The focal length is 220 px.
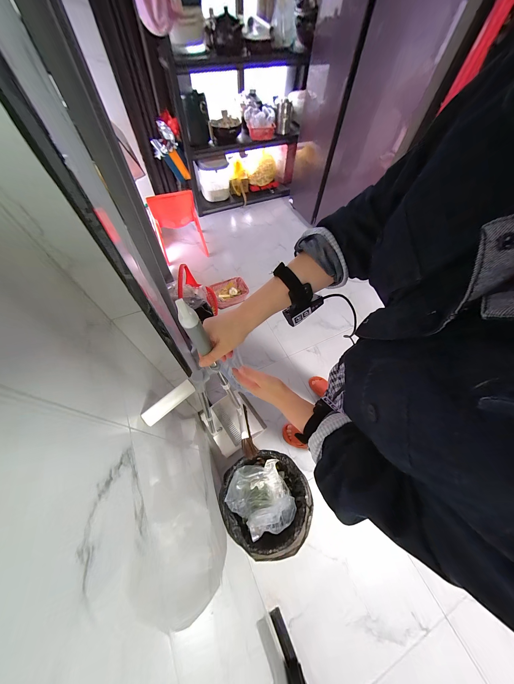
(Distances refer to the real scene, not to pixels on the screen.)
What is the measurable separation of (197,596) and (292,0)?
2.439 metres

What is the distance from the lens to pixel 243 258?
1623 millimetres

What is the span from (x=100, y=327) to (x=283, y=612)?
3.398ft

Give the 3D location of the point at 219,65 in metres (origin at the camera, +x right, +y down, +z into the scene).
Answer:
(-0.216, -1.579, 1.264)

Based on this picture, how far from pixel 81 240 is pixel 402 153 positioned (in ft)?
3.945

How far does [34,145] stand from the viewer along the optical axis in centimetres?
21.0

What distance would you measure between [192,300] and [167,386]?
49.4 centimetres

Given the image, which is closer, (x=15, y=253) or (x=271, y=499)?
(x=15, y=253)

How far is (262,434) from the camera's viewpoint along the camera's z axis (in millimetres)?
1021

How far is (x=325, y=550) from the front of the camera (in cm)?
82.1

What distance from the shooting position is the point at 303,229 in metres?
1.703

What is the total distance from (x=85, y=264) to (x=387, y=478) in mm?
476

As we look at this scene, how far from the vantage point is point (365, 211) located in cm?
26.6

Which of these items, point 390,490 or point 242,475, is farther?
point 242,475

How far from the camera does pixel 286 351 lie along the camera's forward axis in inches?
48.48

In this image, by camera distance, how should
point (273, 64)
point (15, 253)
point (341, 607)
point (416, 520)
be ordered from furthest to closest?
point (273, 64), point (341, 607), point (15, 253), point (416, 520)

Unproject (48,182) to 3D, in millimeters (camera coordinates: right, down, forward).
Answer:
(-222, -170, 235)

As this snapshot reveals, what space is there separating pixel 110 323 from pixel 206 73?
1688 mm

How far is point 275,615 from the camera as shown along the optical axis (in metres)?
0.716

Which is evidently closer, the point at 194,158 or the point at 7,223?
the point at 7,223

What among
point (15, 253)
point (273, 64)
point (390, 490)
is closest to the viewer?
point (390, 490)

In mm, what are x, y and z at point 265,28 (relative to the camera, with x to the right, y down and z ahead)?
(44, -1680, 1184)

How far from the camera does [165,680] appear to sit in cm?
58.4
